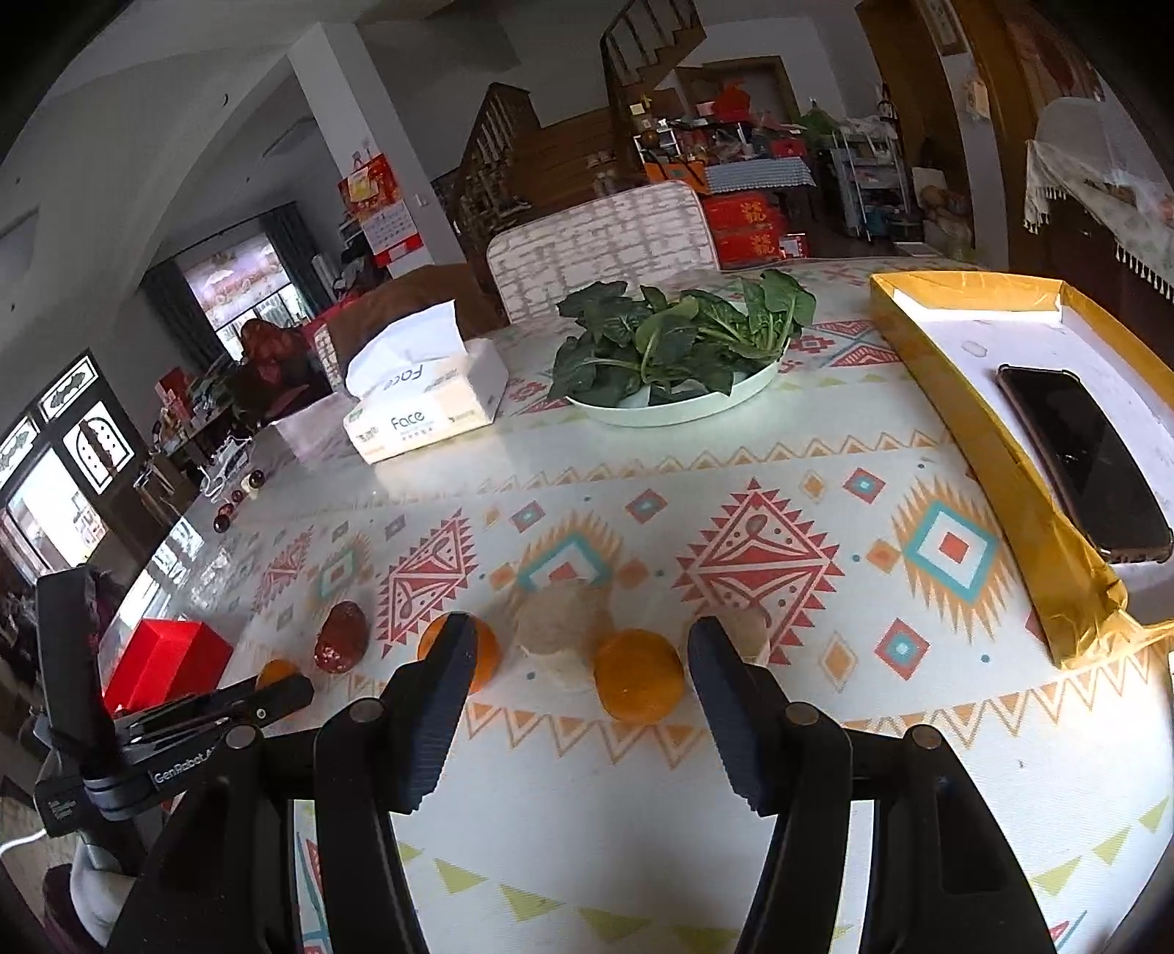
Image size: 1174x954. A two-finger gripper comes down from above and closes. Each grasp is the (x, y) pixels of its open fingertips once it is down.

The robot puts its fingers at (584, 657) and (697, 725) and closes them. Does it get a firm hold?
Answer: No

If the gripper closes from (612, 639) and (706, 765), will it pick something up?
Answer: No

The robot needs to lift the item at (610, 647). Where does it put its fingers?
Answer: [[583, 727], [710, 655]]

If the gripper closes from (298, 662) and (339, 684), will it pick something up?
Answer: No

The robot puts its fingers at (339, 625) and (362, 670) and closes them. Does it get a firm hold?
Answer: Yes

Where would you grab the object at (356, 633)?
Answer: [[320, 677], [377, 644]]

